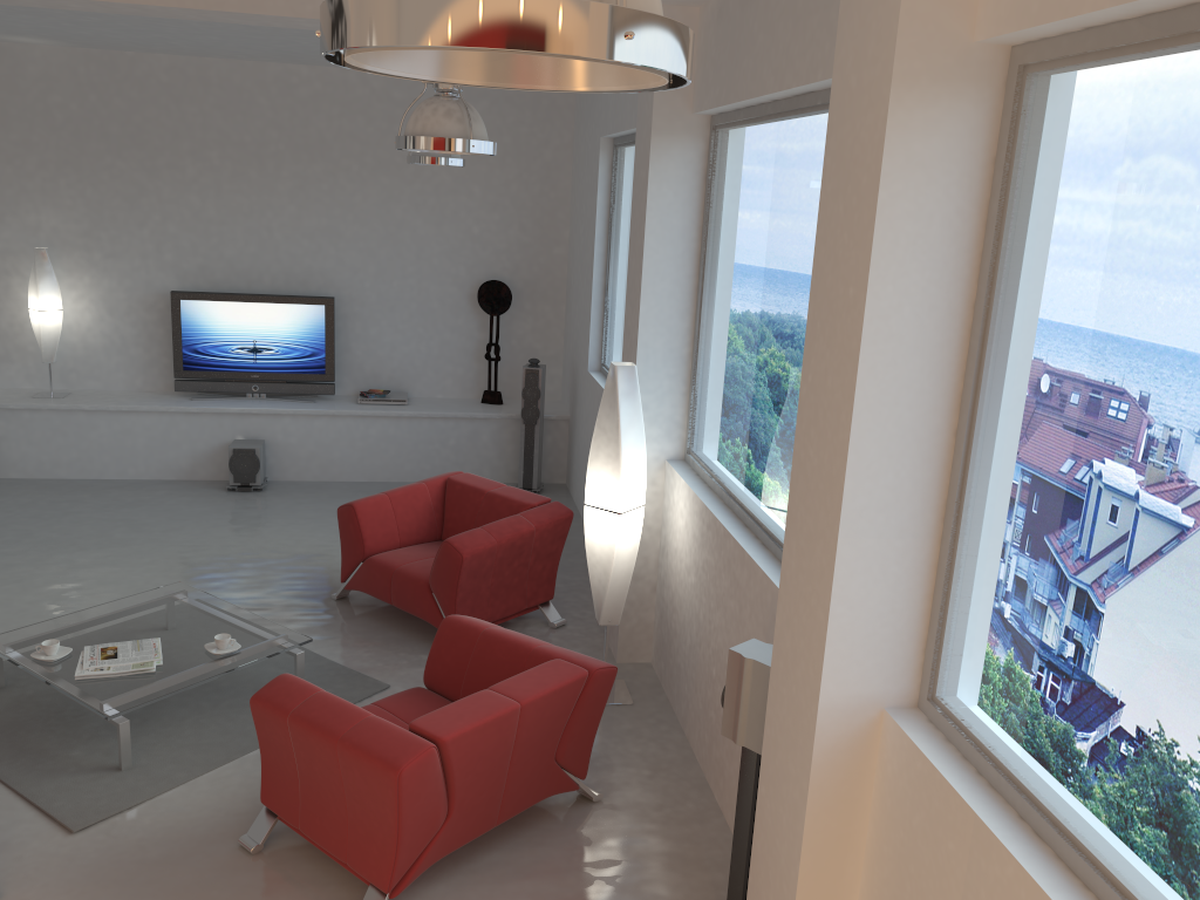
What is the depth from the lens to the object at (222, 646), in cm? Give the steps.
Edge pixels: (204, 645), (241, 645)
Actual span parallel to the image plane ≈ 18.3 cm
Apparent span = 241 − 204 = 37 px
Focal length ≈ 1040 px
Distance from the camera = focal length × actual span / apparent span = 1040 × 18.3 / 37 = 514.4 cm
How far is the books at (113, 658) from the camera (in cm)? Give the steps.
Edge pixels: (77, 664), (162, 654)
Actual span parallel to the image plane ≈ 40.9 cm
Apparent span = √((162 − 77)² + (664 − 654)²) = 86 px
Distance from the camera = focal length × actual span / apparent span = 1040 × 40.9 / 86 = 494.6 cm
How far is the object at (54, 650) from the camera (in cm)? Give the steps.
Edge pixels: (31, 652), (72, 652)
Actual span parallel to the image plane ≈ 19.3 cm
Apparent span = 72 − 31 = 41 px
Distance from the camera = focal length × actual span / apparent span = 1040 × 19.3 / 41 = 489.6 cm
